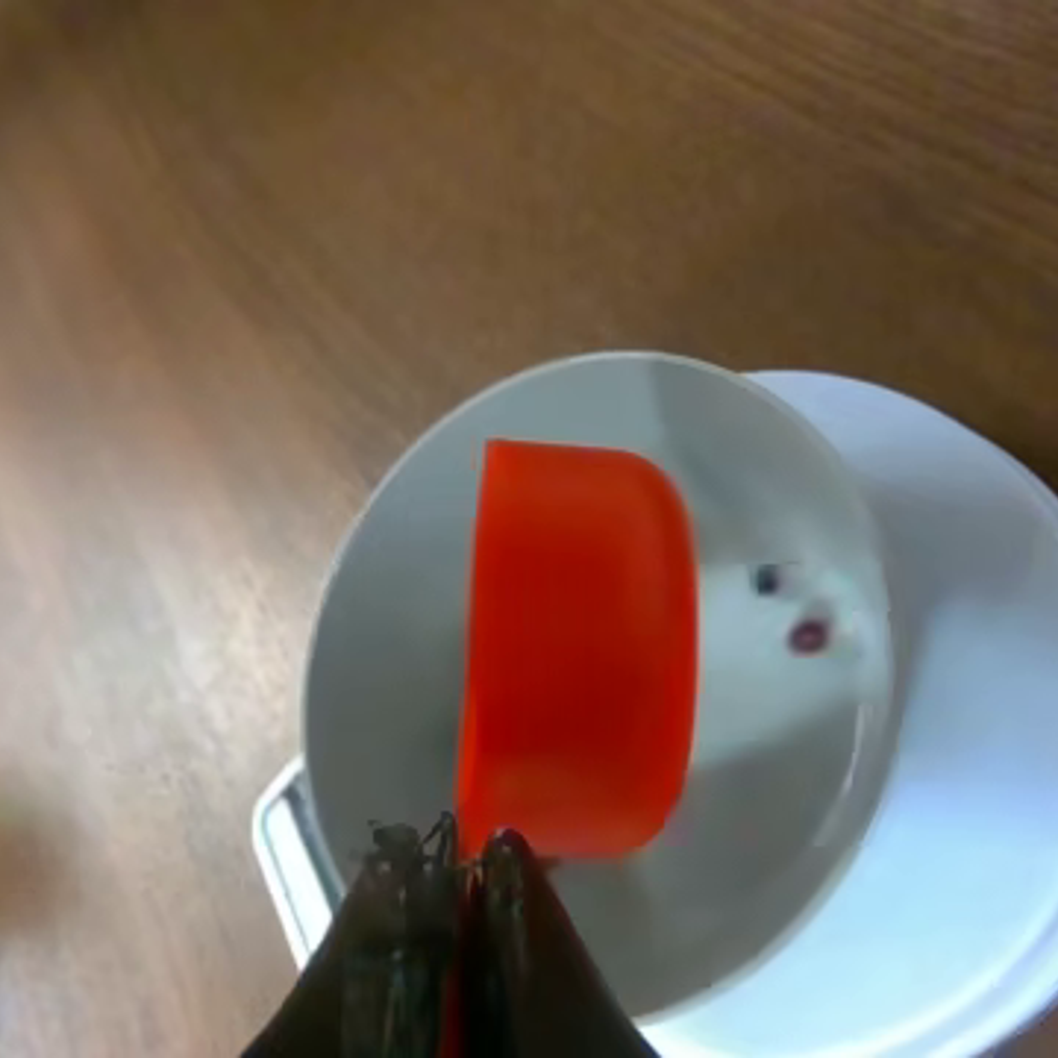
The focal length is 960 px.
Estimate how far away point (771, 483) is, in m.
0.186
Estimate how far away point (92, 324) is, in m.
0.492
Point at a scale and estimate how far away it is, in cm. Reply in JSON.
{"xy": [956, 930], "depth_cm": 16.2}
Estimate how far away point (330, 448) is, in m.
0.352
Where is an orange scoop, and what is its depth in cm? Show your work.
Location: (583, 577)
Endpoints: (469, 646), (695, 661)
Size in pixels = √((695 − 469)² + (661 − 646)²) = 226 px
Real size ≈ 2.7 cm
Distance from the camera = focal length × real size / size in pixels = 960 × 2.7 / 226 = 11.5 cm
